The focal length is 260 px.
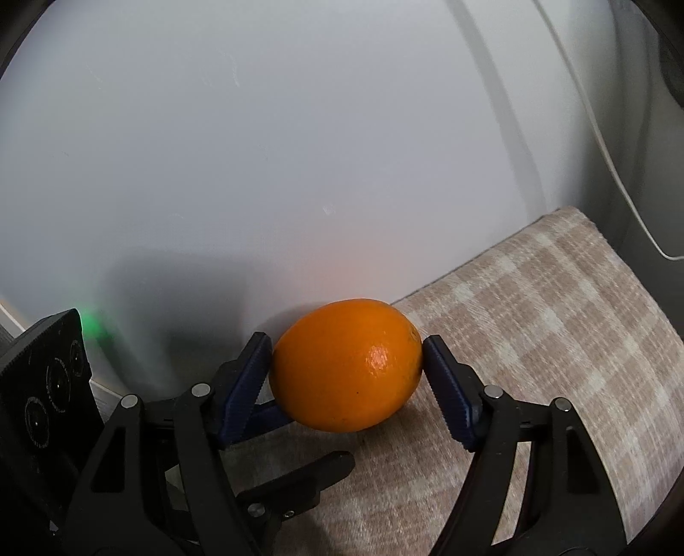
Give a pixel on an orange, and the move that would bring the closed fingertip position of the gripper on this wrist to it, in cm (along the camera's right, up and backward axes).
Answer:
[346, 364], offset (0.0, 0.3, 3.8)

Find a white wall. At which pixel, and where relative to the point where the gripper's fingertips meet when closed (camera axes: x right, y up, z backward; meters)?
(299, 150), offset (-0.017, 0.080, 0.041)

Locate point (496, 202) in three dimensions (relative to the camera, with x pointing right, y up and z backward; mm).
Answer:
(88, 39, -131)

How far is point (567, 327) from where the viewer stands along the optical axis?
9.4 centimetres

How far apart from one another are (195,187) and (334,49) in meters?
0.071

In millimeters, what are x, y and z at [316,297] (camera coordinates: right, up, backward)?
(-15, -15, -140)

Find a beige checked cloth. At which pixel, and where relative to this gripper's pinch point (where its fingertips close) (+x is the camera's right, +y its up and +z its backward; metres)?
(534, 342), offset (0.091, 0.002, 0.030)

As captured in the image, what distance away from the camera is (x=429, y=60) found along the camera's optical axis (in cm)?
7.3

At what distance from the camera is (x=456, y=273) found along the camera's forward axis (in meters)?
0.142

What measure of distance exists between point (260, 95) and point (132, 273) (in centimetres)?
10.0

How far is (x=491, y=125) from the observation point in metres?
0.098

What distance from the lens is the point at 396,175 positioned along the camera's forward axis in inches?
4.13

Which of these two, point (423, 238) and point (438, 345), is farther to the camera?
point (423, 238)

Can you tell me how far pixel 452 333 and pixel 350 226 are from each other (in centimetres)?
7.3

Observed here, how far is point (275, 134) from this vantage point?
0.081m

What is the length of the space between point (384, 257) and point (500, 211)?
0.258ft

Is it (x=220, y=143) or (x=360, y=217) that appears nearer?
(x=220, y=143)

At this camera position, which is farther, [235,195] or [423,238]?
[423,238]

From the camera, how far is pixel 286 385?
0.097 metres

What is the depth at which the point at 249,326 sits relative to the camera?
0.142m
